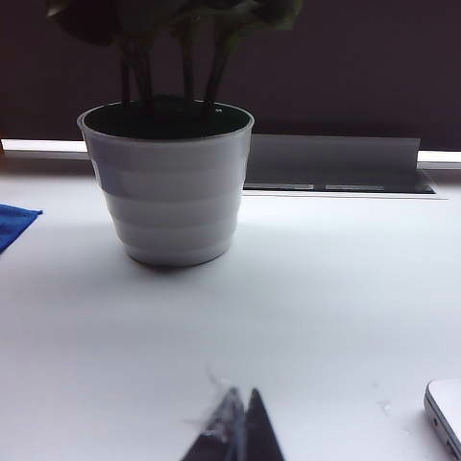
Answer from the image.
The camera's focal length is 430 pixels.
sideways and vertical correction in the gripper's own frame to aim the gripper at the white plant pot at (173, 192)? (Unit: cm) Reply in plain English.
The alignment correction needed for the white plant pot at (173, 192) in the tool frame is 9.2 cm to the left and 7.6 cm down.
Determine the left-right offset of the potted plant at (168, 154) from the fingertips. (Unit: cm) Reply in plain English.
The horizontal offset in the image from the tool tip to the potted plant at (168, 154) is 8.9 cm to the left.
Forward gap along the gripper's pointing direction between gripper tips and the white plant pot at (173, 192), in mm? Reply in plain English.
Along the gripper's pointing direction, the white plant pot at (173, 192) lies ahead of the fingertips by 287 mm.
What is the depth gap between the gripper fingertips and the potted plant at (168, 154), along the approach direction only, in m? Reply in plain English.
Along where the gripper points, the separation between its tips and the potted plant at (168, 154) is 0.281 m.
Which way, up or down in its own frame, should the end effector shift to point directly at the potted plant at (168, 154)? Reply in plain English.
In gripper coordinates, pointing straight at the potted plant at (168, 154) requires the gripper to move down.
